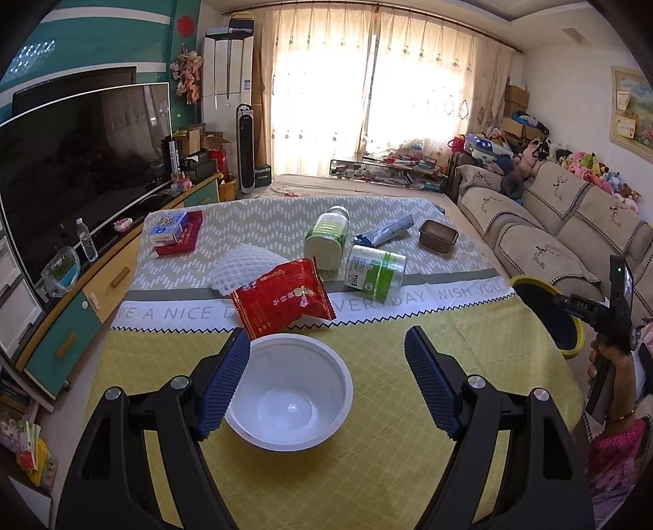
camera to point 349,422 distance pls
~7.2 inches
Where in the image do you see the white bowl, and how far from the camera (in inches)? If something is missing from the image, reply 'can't see it'.
288,402, 7.5 inches
